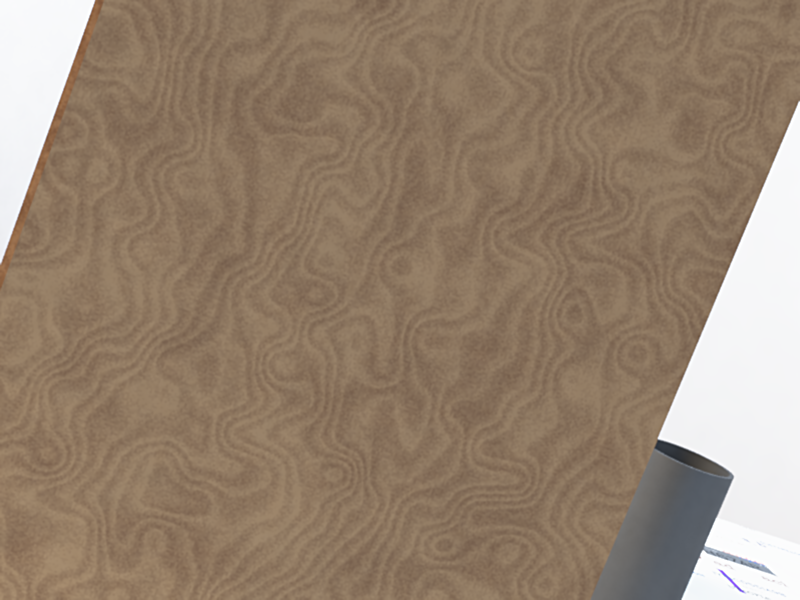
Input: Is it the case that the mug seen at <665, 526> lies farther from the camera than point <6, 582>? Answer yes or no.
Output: Yes.
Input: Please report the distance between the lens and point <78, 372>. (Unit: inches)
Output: Around 27.6 inches.
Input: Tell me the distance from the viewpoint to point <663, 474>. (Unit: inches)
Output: Point <663, 474> sits about 47.5 inches away.
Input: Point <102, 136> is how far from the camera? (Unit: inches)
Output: The camera is 27.0 inches from point <102, 136>.
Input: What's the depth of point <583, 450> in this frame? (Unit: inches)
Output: Maybe 28.8 inches.
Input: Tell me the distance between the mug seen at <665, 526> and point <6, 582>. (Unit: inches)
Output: Somewhere around 23.3 inches.
